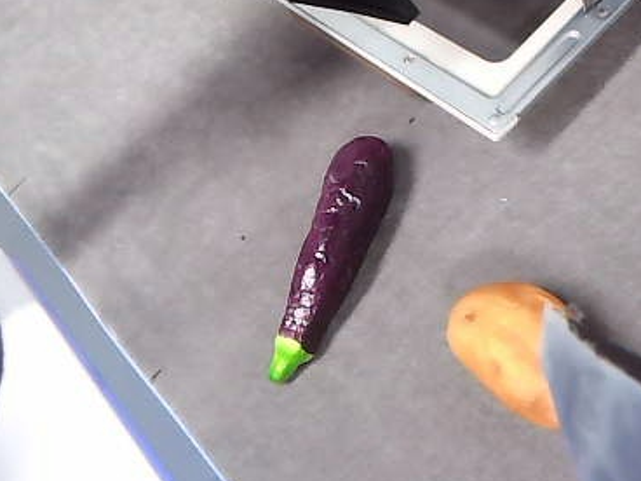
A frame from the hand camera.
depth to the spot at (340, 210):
19.5 inches
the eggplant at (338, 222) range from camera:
19.4 inches
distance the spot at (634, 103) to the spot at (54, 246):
16.7 inches
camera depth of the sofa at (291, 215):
not in the image
